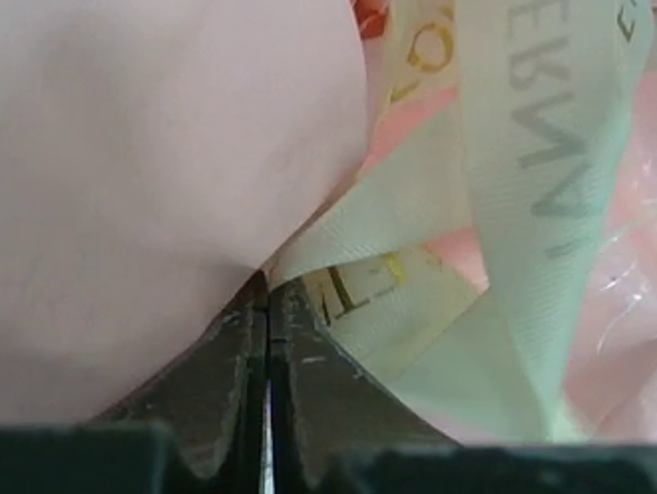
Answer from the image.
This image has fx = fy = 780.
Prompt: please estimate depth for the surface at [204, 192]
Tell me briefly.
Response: 12.9 centimetres, roughly.

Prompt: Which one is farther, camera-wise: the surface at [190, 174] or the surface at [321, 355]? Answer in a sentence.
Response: The more distant is the surface at [190, 174].

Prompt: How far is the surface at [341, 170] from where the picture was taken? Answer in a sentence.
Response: The surface at [341, 170] sits about 14.3 centimetres away.

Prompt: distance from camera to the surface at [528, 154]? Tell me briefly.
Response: Looks like 13.8 centimetres.

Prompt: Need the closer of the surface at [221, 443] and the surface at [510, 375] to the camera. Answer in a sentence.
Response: The surface at [221, 443] is nearer.

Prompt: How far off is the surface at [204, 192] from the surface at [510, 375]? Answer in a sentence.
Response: I'd say 6.5 centimetres.

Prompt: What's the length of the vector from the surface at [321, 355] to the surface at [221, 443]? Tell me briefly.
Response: approx 3.2 centimetres

